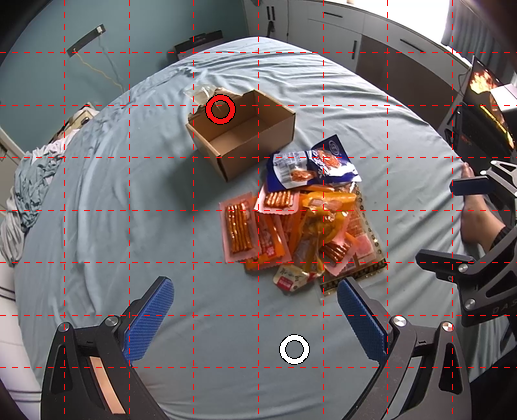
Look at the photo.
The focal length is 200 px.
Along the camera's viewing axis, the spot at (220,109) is 14.3 inches out.
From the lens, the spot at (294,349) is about 9.7 inches away.
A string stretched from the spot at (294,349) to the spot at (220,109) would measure 18.0 inches.
